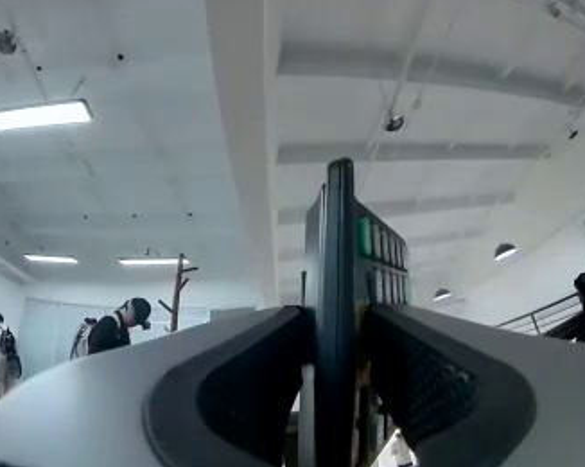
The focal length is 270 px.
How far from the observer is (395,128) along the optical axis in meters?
2.29

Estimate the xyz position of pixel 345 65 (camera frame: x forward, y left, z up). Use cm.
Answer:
(245.2, -52.4, 175.3)

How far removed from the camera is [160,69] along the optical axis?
242.6cm

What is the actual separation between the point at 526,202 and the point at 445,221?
2.15 meters

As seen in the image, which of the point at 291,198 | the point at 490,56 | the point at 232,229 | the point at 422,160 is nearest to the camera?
the point at 490,56

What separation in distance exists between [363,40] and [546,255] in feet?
22.27

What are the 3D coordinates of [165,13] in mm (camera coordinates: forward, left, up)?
(1888, 1235, 1904)

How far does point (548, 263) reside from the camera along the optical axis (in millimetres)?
5029

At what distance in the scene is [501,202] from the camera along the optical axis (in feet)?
18.45

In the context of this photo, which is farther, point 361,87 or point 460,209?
point 460,209

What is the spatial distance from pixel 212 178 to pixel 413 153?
320.0 cm

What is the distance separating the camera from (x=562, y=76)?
2.43 metres

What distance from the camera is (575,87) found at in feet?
8.48

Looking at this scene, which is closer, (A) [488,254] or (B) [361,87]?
(B) [361,87]

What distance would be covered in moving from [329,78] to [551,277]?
22.703ft

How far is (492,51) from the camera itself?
2.22 m

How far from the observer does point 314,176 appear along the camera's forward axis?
425.0cm
